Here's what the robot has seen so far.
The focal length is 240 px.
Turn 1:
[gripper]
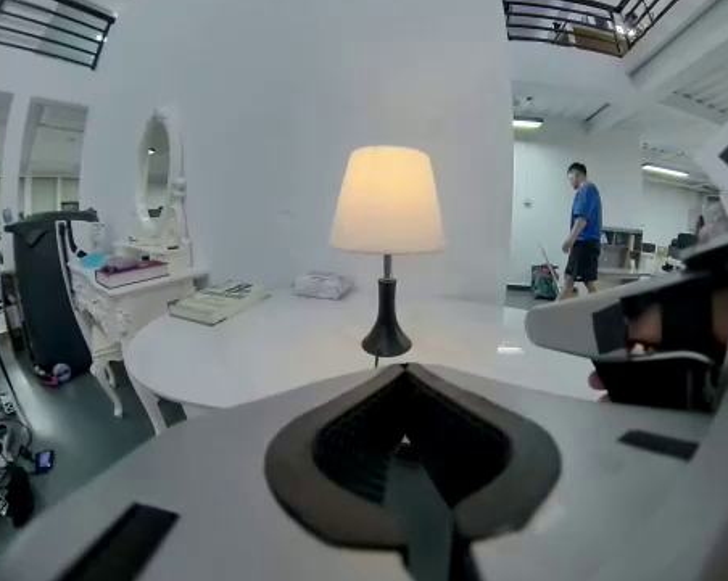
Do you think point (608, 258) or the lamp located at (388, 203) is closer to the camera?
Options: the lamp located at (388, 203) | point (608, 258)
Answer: the lamp located at (388, 203)
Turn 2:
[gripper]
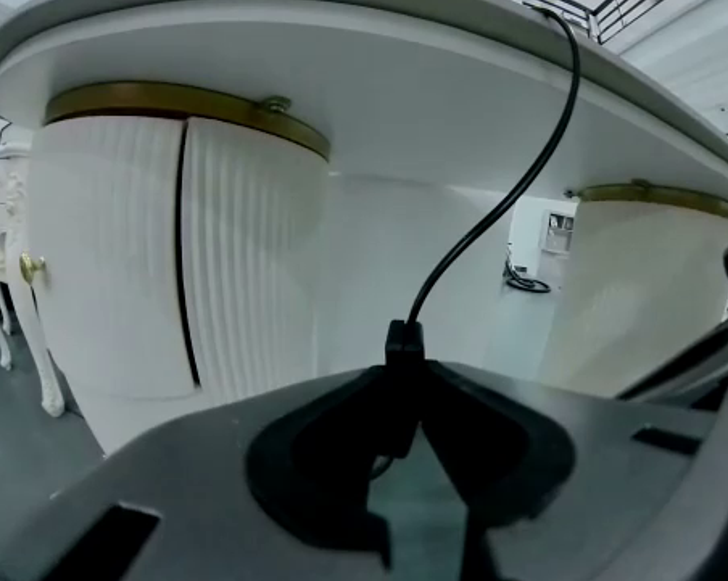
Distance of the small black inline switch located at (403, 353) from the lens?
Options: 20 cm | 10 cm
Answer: 10 cm
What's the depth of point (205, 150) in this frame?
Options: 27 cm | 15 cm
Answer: 15 cm
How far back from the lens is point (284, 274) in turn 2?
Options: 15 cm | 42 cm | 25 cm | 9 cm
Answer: 25 cm
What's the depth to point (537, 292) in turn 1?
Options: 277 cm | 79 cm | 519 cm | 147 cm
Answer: 277 cm
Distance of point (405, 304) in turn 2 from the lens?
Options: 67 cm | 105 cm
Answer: 67 cm
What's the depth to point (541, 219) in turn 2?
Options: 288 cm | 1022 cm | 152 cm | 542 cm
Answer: 288 cm
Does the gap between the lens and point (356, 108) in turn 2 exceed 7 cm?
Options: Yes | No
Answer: Yes
